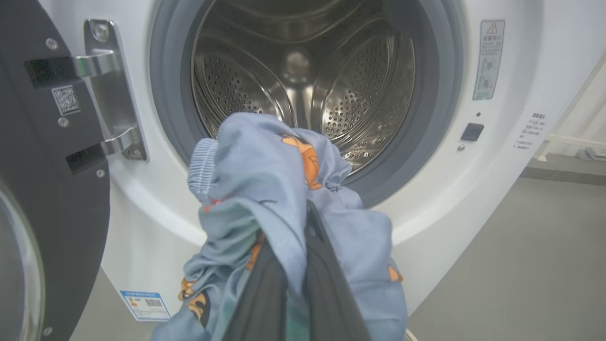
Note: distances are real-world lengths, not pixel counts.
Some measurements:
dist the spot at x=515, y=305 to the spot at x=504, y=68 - 668 millimeters
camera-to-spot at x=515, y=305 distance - 572 millimeters
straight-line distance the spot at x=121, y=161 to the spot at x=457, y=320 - 726 millimeters
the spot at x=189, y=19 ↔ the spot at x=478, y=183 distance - 378 millimeters
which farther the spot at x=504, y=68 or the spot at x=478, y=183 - The spot at x=478, y=183
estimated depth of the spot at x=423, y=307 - 546 millimeters
